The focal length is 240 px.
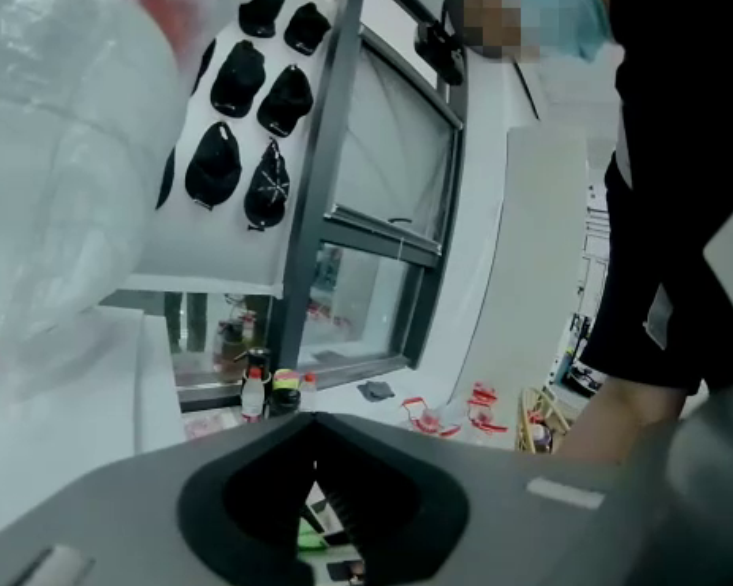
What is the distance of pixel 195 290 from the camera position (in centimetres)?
58.7

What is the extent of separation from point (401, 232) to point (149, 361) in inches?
40.25

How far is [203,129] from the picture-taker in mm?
481

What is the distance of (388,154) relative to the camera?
0.921 meters

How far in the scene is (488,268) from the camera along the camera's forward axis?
120.8cm

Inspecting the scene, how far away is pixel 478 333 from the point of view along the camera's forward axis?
1.231 metres

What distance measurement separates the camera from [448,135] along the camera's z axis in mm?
1244

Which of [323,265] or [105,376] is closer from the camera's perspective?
[105,376]

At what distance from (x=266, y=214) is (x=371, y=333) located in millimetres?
823

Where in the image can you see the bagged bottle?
(11, 130)

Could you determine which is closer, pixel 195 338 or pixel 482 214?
pixel 195 338

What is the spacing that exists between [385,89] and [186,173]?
85.1 cm

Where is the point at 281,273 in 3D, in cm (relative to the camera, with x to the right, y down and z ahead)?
(-27.6, -6.6, 74.0)

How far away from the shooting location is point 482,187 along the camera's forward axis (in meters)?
1.241

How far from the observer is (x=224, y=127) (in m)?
0.512

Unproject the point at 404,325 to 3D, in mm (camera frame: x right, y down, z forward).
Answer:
(226, 190, 1424)

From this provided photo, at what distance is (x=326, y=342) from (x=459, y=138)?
1364mm

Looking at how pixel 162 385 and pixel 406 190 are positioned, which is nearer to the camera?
pixel 162 385
